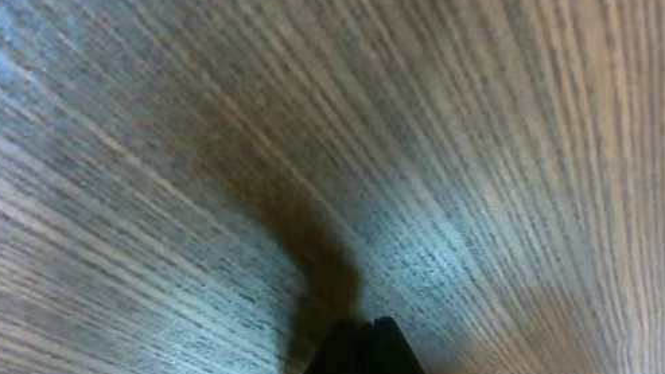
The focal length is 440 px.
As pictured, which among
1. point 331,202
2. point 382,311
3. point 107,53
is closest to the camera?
point 107,53

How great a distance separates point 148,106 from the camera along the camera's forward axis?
0.064 metres

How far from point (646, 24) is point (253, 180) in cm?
7.9

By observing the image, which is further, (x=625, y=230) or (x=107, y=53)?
(x=625, y=230)

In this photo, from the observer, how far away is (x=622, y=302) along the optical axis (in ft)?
0.437

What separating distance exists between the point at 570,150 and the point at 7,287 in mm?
107

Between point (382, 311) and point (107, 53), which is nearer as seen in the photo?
point (107, 53)

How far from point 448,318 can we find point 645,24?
3.11 inches

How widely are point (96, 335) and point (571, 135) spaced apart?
0.102 meters

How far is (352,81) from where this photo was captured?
0.229 ft

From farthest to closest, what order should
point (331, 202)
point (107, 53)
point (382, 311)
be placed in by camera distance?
point (382, 311) → point (331, 202) → point (107, 53)

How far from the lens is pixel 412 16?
0.218ft

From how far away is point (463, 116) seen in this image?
0.258ft

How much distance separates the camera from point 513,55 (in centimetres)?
7.5

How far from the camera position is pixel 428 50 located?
70mm

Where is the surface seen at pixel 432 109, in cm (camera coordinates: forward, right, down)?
(7.6, 1.8, -1.4)

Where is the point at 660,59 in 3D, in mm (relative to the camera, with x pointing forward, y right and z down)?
(83, 67, -26)

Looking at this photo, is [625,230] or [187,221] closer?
[187,221]

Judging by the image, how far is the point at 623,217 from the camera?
10.9 centimetres

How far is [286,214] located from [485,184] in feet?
0.136

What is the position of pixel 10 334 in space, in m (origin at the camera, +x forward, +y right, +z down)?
(0.079, -0.055, 0.025)

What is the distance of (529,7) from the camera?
0.231 ft

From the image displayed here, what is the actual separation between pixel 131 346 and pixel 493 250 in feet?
0.262
